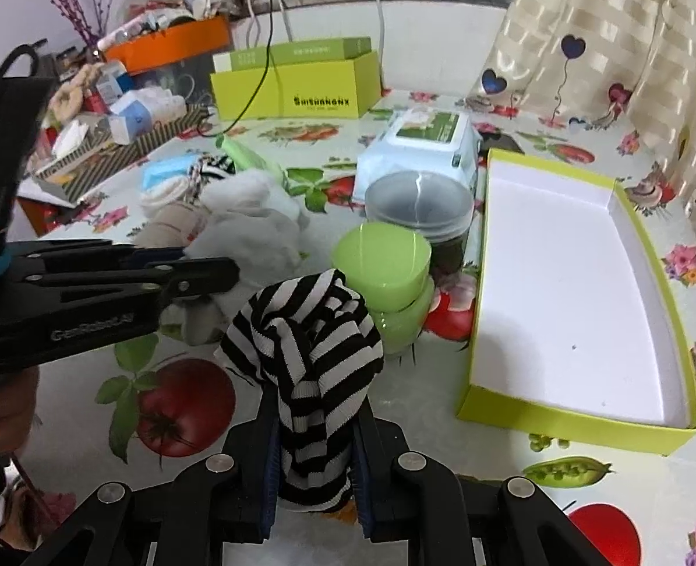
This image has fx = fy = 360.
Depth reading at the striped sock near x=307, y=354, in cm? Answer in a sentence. By my estimate, the striped sock near x=307, y=354 is 10.9 centimetres from the camera.
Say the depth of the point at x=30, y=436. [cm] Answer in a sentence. Seen from the camera, the point at x=30, y=436 lies at a depth of 15.9 centimetres.
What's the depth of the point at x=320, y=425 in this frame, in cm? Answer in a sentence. The camera depth at the point at x=320, y=425 is 9.8 centimetres.
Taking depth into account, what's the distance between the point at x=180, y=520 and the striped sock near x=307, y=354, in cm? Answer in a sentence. The distance of the point at x=180, y=520 from the striped sock near x=307, y=354 is about 6.4 centimetres.
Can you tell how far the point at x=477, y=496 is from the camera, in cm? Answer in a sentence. The depth of the point at x=477, y=496 is 7.0 centimetres.
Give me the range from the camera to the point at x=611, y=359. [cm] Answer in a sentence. Measured from the camera, the point at x=611, y=359 is 18.6 centimetres away.
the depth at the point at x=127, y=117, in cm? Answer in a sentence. The image puts the point at x=127, y=117 at a depth of 51.9 centimetres.
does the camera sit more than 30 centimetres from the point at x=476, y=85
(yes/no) yes
